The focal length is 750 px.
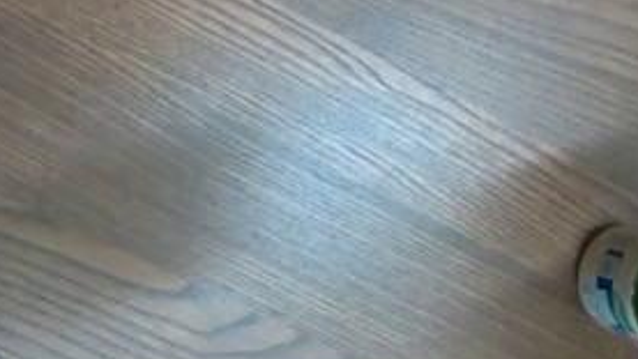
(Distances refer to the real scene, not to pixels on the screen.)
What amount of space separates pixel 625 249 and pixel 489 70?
129 mm

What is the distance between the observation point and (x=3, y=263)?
0.402 m

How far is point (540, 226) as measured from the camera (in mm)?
457

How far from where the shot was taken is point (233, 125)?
41.9 cm

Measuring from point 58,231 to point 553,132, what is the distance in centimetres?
29.2

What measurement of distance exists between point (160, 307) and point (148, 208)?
0.176 feet

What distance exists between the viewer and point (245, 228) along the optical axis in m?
0.424

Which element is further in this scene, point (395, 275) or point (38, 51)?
point (395, 275)

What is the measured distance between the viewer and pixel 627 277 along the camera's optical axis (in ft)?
1.297

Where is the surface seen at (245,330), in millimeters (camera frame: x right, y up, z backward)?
(-40, -82, -427)

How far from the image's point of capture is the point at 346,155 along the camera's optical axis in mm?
432

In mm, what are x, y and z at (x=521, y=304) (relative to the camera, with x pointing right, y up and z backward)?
(123, -75, -458)

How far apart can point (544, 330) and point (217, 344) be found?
0.197 metres

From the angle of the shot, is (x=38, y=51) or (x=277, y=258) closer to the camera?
(x=38, y=51)

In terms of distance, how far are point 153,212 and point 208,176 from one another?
0.035 metres

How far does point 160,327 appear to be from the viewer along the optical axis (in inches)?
16.47

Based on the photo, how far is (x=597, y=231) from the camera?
0.465 metres

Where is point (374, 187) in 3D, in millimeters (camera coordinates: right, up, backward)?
(32, -4, -436)

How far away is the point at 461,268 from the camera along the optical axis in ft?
1.473

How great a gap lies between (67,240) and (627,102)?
1.126ft
